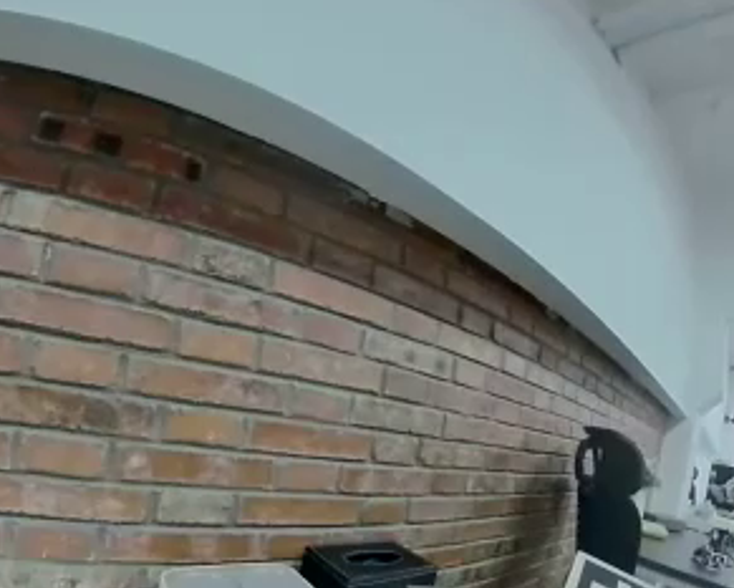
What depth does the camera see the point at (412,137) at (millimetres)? Roughly 562 millimetres.
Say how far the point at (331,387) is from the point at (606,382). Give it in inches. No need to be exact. Roughly 50 inches.
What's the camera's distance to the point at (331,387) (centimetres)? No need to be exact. Roughly 58 centimetres.
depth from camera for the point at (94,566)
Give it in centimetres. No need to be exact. Roughly 31 centimetres.
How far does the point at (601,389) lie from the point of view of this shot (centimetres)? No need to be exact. Roughly 135 centimetres.
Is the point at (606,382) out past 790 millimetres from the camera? Yes.
